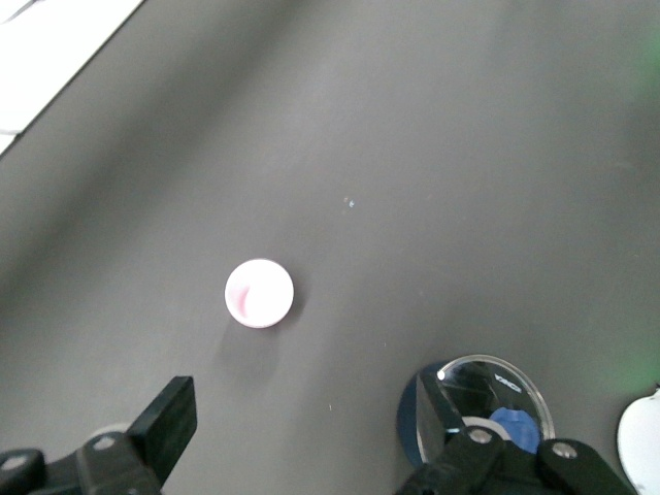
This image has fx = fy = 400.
Q1. Could you estimate how much farther the surface at (437, 270) is from the camera than the cup at (258, 293)?
A1. 10.4 centimetres

Q2. Could you estimate how much farther the surface at (219, 103) is from the camera than the surface at (53, 453)?
A2. 16.6 centimetres

Q3. Could you estimate how much farther the surface at (490, 327) is from the camera than the surface at (13, 256)?
A3. 9.8 centimetres

Q4. Could you estimate how much farther the surface at (132, 71) is from the camera than the surface at (122, 434)?
A4. 48.4 centimetres

